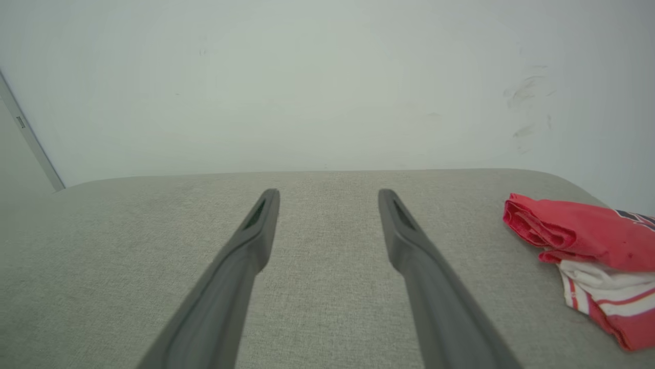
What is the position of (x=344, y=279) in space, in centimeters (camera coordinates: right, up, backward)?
(1.8, -9.8, -24.9)

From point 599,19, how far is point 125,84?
3.630ft

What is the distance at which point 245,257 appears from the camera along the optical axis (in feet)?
0.24

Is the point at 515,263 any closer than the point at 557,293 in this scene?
No

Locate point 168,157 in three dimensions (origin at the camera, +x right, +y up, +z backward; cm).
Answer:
(-47.5, 7.0, -74.6)

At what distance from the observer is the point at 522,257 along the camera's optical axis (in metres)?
0.26

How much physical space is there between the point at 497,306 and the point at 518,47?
53.6 cm

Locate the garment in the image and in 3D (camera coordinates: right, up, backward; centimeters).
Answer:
(588, 238), at (22.5, -5.0, -20.4)

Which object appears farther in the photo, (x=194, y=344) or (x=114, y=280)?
(x=114, y=280)

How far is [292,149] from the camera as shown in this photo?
67.1cm

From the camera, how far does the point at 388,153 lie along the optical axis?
0.64 meters

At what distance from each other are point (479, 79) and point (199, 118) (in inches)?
27.21

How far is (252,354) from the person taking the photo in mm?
196

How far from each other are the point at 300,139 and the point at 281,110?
8.7cm

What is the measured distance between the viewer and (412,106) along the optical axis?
581mm

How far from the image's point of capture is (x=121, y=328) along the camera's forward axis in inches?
8.75

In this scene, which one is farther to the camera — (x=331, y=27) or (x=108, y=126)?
(x=108, y=126)

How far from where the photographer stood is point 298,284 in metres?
0.25
